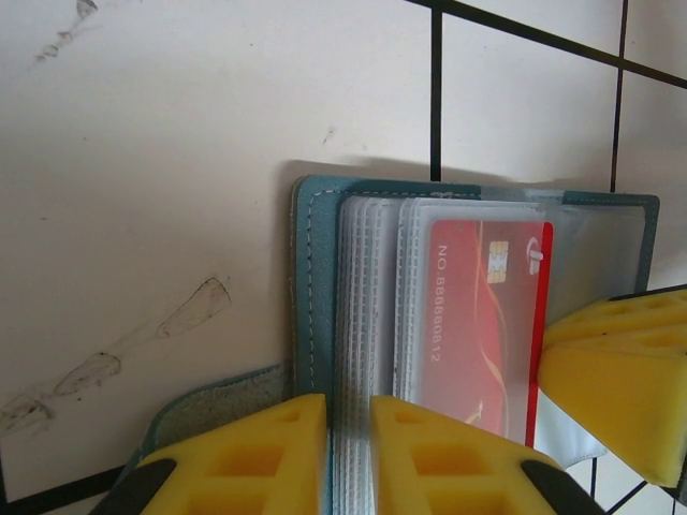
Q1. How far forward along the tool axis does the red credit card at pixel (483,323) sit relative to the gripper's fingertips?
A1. 2.1 centimetres or so.

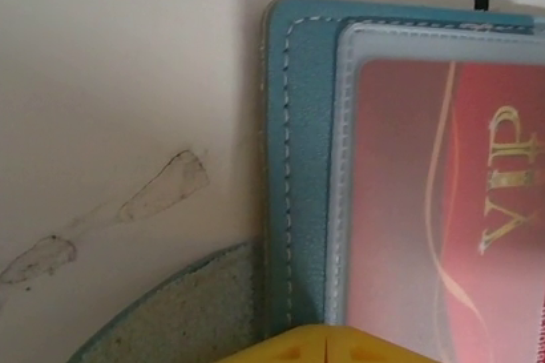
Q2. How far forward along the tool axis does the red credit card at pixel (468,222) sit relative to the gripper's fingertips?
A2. 1.7 centimetres or so.

